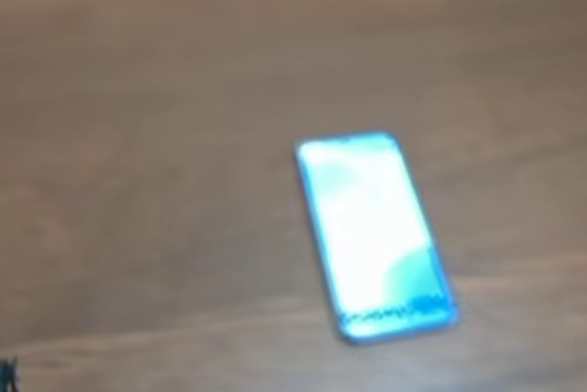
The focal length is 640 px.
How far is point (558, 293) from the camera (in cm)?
42.1
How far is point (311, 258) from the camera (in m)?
0.425
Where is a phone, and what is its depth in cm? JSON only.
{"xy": [391, 295], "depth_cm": 40.8}
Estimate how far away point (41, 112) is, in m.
0.486
